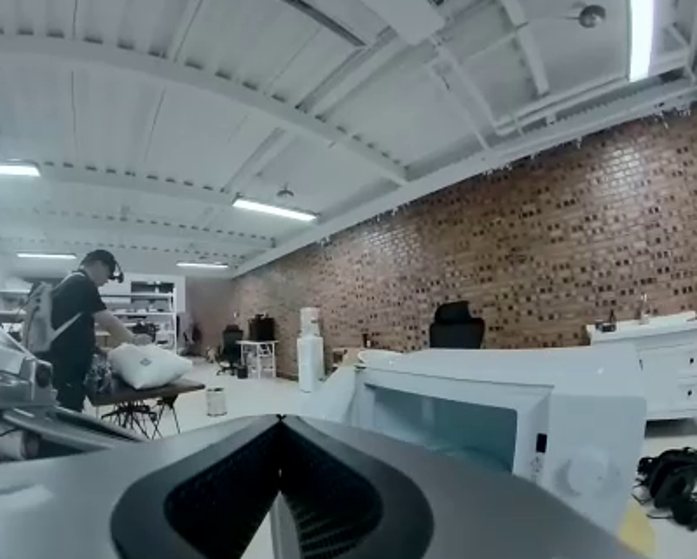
in the picture how much farther away point (407,234) is than point (470,294)
A: 0.6 meters B: 0.3 meters C: 2.2 meters D: 1.1 meters
-> A: 0.6 meters
Guess how far point (510,229) is from the lens.
A: 3.9 meters B: 1.6 meters C: 2.5 meters
-> C: 2.5 meters
How much is the distance from point (271,236) to point (510,229)?
A: 4.2 meters B: 1.0 meters C: 2.0 meters
-> A: 4.2 meters
Could you tell me how far apart point (371,317) and point (470,294) really are?
A: 1.4 meters B: 2.6 meters C: 4.8 meters D: 0.7 meters
-> A: 1.4 meters
Calculate the distance from point (331,205) to point (407,234).
A: 2.7 meters B: 1.5 meters C: 0.8 meters
-> B: 1.5 meters
For this image, determine the depth of point (371,317).
A: 3.6 meters B: 2.0 meters C: 1.1 meters
-> A: 3.6 meters
Identify the one closer to the camera: point (271,236) or point (331,205).
A: point (331,205) B: point (271,236)
-> A: point (331,205)
Please report the distance between the lens and point (266,166).
A: 10.9 meters B: 5.7 meters C: 2.9 meters D: 1.5 meters
-> C: 2.9 meters
